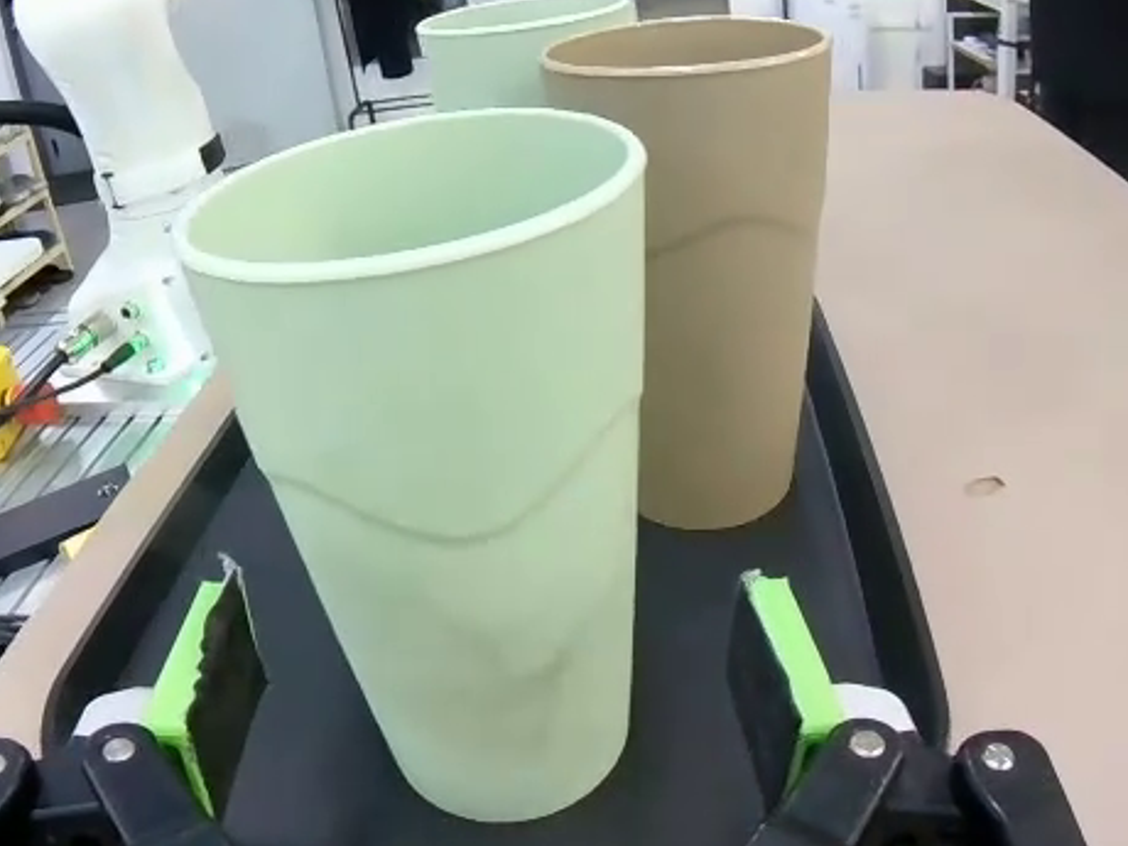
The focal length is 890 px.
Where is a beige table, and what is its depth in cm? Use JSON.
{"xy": [1065, 381], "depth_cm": 33.3}
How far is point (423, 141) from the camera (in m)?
0.193
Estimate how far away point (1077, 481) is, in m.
0.279
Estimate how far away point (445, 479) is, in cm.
14.3
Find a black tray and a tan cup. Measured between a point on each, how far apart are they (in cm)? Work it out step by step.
Black tray: at (881, 579), depth: about 24.7 cm
Tan cup: at (709, 258), depth: about 23.6 cm
Gap across the image: about 11.1 cm
Depth gap = 24.7 - 23.6 = 1.1 cm
Total distance = sqrt(gap across the image^2 + depth gap^2) = sqrt(11.1^2 + 1.1^2) = 11.2 cm
